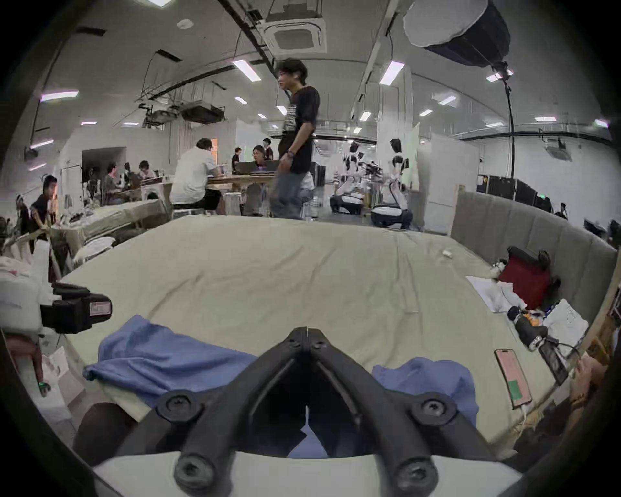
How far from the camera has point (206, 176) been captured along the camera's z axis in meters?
1.678

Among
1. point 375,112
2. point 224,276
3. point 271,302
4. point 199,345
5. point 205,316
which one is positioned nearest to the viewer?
point 199,345

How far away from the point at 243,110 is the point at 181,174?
6.639 metres

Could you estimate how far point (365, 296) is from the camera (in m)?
0.451

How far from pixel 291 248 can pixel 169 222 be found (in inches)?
38.76

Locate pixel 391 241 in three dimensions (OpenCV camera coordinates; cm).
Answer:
(41.5, -3.9, 88.1)

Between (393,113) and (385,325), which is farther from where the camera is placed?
(393,113)

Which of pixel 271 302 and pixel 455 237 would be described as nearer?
pixel 271 302

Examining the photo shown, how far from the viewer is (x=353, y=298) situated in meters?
0.443

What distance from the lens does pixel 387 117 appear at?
4.538 metres

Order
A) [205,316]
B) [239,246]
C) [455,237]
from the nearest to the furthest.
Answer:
[205,316] → [239,246] → [455,237]

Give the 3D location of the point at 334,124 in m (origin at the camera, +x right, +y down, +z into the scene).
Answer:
(1.001, -5.144, 6.490)

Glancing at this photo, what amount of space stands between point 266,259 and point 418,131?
12.345 ft

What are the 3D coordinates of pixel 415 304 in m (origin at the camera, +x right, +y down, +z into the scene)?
(0.274, 0.146, 0.416)

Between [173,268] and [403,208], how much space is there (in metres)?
3.143

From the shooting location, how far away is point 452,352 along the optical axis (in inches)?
10.34

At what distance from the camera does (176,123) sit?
190.08 inches

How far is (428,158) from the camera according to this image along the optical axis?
8.215ft

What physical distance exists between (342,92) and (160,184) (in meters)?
7.092

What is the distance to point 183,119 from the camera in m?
4.931

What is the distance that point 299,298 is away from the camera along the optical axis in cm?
43.8

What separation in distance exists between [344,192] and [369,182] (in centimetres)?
59.2

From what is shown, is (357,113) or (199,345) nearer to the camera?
(199,345)
